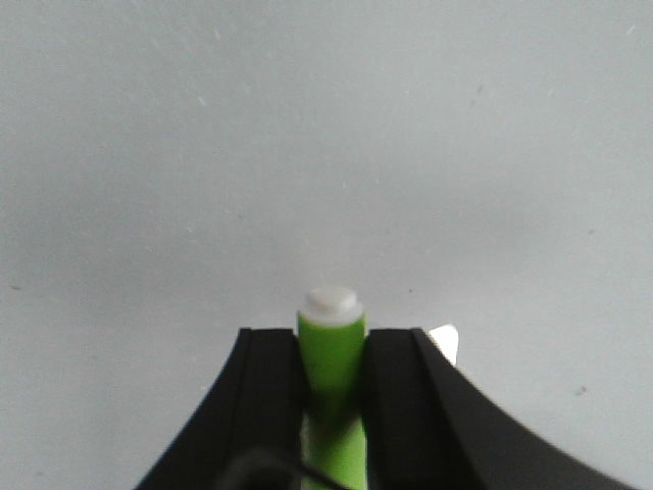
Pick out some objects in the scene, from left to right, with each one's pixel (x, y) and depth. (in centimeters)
white object: [332, 305], 10.7 cm
white object: [446, 337], 15.3 cm

